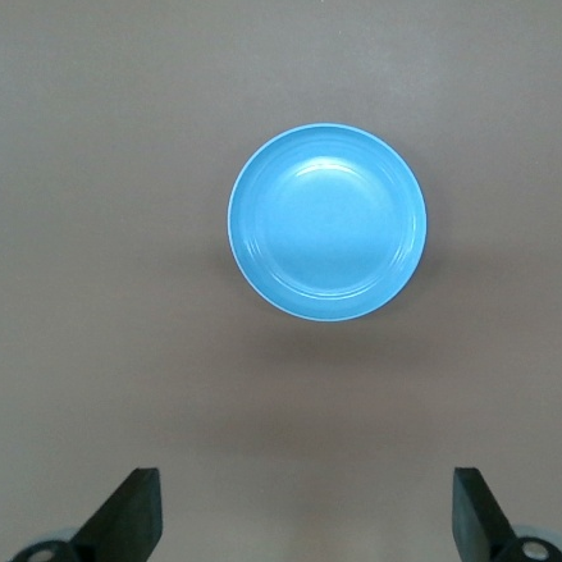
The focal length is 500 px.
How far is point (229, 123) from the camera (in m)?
0.492
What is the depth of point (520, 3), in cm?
45.6
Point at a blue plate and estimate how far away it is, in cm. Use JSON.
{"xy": [328, 211], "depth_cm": 50.6}
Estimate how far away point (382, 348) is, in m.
0.550
